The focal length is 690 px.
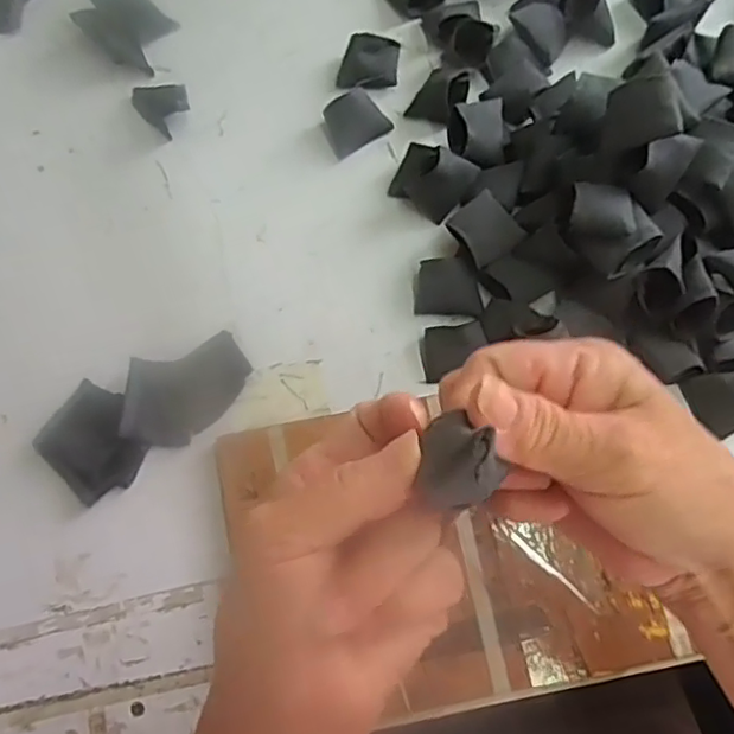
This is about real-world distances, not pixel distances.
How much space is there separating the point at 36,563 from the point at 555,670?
1.030 ft

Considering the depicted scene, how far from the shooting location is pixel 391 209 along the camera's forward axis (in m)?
0.50

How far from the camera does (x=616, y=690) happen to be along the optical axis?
442mm

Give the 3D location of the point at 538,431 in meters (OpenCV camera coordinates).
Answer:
(0.052, 0.020, 0.211)

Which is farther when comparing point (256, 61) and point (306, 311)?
point (256, 61)

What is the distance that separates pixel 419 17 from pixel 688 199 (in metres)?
0.26

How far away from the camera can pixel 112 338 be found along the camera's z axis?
0.46m

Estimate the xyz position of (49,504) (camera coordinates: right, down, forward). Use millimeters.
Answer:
(-199, 86, 419)

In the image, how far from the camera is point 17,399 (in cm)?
44.5

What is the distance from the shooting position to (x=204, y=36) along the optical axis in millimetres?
547

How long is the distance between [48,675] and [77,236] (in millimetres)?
294

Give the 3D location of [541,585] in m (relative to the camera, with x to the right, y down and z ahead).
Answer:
(0.100, 0.126, 0.394)

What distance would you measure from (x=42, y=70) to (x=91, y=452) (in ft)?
1.02

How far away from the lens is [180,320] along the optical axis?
1.513 feet

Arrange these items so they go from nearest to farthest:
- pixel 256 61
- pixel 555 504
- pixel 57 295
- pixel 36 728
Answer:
pixel 555 504 → pixel 36 728 → pixel 57 295 → pixel 256 61

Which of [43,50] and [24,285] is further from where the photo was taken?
[43,50]

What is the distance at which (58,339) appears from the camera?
1.509 ft

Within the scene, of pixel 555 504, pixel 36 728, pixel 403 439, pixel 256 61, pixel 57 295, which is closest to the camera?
pixel 403 439

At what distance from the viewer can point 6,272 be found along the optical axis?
48.5 centimetres

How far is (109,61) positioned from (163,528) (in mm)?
358

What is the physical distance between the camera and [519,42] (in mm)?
521

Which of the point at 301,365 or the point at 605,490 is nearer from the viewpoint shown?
the point at 605,490

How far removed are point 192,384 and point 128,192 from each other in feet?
0.53
